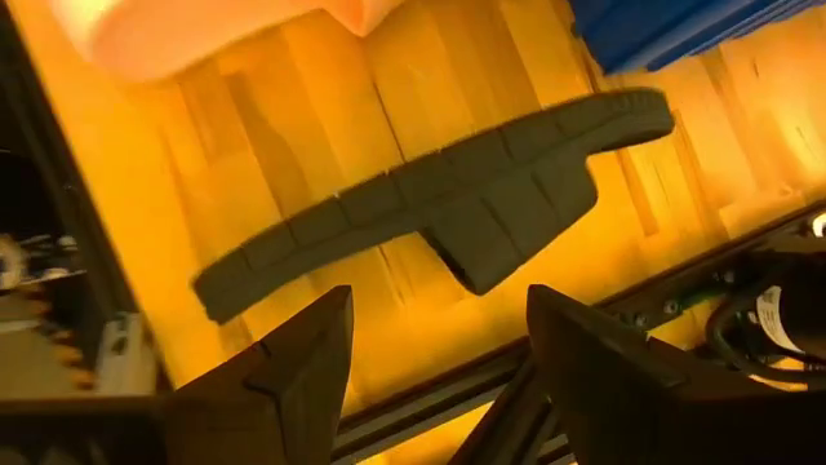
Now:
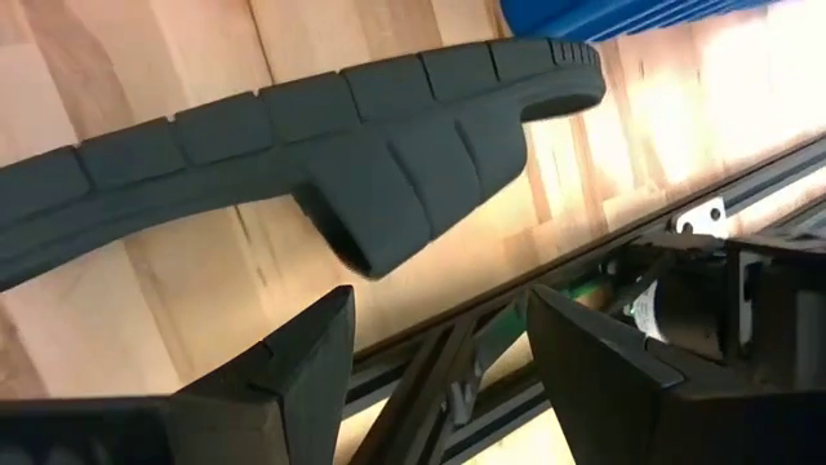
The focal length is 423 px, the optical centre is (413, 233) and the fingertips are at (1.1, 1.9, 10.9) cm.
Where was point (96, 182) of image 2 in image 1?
[299, 244]
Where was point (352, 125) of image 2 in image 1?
[454, 188]
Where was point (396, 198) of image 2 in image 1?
[489, 234]
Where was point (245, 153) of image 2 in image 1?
[385, 215]
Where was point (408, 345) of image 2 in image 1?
[521, 351]
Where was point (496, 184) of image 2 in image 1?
[573, 214]
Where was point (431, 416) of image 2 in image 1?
[528, 417]
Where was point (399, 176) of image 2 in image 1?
[490, 219]
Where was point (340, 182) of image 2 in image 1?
[448, 228]
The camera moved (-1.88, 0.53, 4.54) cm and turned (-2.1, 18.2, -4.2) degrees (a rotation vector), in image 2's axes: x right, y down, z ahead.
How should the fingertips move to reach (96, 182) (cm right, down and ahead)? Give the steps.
Match in image 1: (299, 244)
Lens distortion: small, but there's too little parallax to triangulate reliably
Estimated depth: about 10.7 cm
Right of the camera = (x - centre x) * depth / focal length = (96 - 413) * 10.7 / 423 = -8.0 cm
Down from the camera = (y - centre y) * depth / focal length = (182 - 233) * 10.7 / 423 = -1.3 cm
From the fingertips = (right, down, depth) - fingertips = (-8.0, -1.3, 10.7) - (1.1, 1.9, 10.9) = (-9.1, -3.2, -0.2) cm
Between the fingers? no
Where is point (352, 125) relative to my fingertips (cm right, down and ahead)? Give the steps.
Match in image 1: (454, 188)
Lens distortion: small
Corrected for the turn = (454, 188) rotated by (2.1, -18.2, 4.2) degrees = (322, 169)
Parallax in y = 169 - 125 = 44 px
Pixels from centre = 169 - 233 = -64 px
Depth = (focal length * move down - pixels from centre * move ahead) / parallax = (423 * 0.53 - (-64) * 4.54) / 44 = (224.19 - (-290.56)) / 44 = 514.75 / 44 = 11.7 cm
Right of the camera = (x - centre x) * depth / focal length = (352 - 413) * 11.7 / 423 = -1.7 cm
Down from the camera = (y - centre y) * depth / focal length = (125 - 233) * 11.7 / 423 = -3.0 cm
From the fingertips = (right, down, depth) - fingertips = (-1.7, -3.0, 11.7) - (1.1, 1.9, 10.9) = (-2.8, -4.9, 0.8) cm
Between the fingers? no
